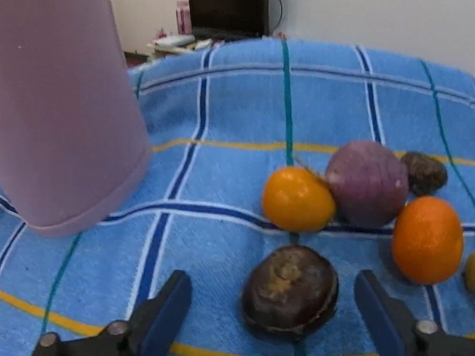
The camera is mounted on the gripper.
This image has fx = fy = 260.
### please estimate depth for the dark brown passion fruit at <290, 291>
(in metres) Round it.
0.10 metres.

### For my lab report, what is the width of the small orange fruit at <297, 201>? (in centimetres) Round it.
4 centimetres.

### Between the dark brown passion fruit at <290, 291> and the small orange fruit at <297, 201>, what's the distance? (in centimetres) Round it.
5 centimetres.

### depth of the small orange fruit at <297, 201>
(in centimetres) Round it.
13 centimetres.

